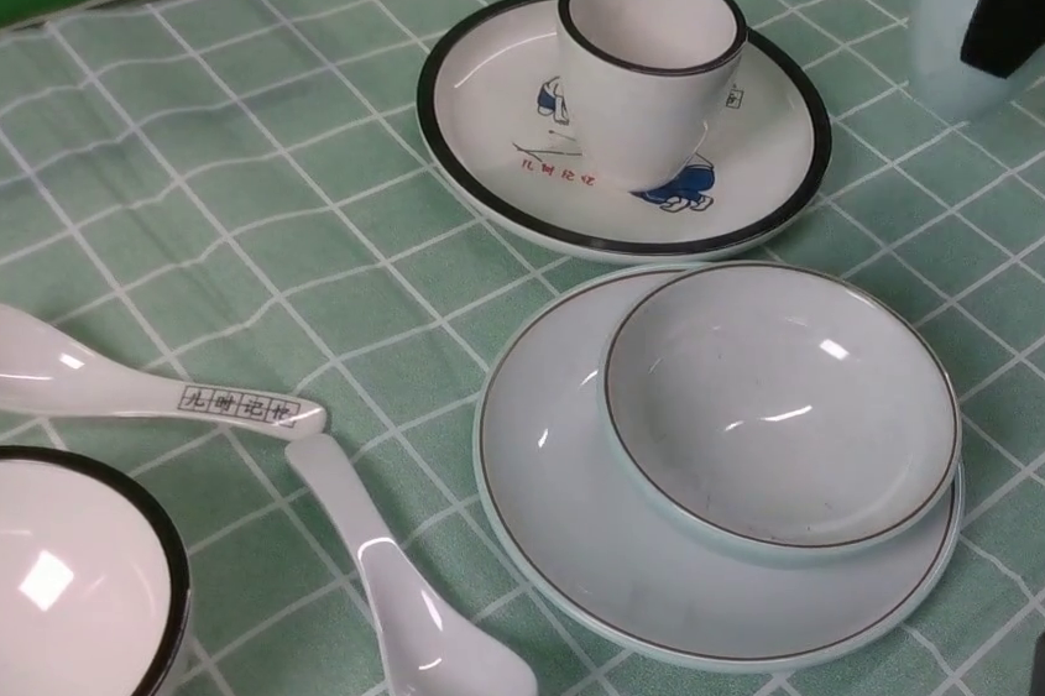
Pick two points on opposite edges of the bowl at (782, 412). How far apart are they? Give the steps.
Real span: about 12.8 cm
Edge pixels: (605, 358), (955, 465)
Span in pixels = sqrt((955 - 605)^2 + (465 - 358)^2) = 366 px
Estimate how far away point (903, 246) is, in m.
0.524
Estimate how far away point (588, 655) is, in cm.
37.7
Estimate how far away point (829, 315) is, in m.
0.439
